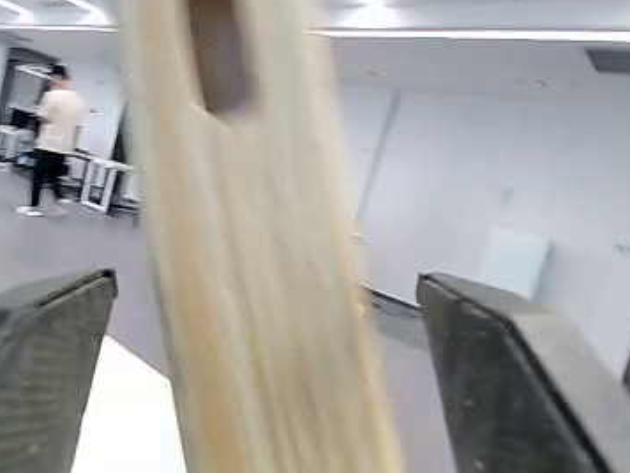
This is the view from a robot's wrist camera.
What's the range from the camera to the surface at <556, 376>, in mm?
Around 63 mm.
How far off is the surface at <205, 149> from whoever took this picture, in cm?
Approximately 9.1 cm.
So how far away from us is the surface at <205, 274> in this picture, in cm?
9.0 cm from the camera.
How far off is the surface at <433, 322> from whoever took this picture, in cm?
9.8 cm, roughly.
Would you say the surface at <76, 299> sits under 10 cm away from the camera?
Yes.
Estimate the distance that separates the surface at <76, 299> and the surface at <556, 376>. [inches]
roughly 2.8 in
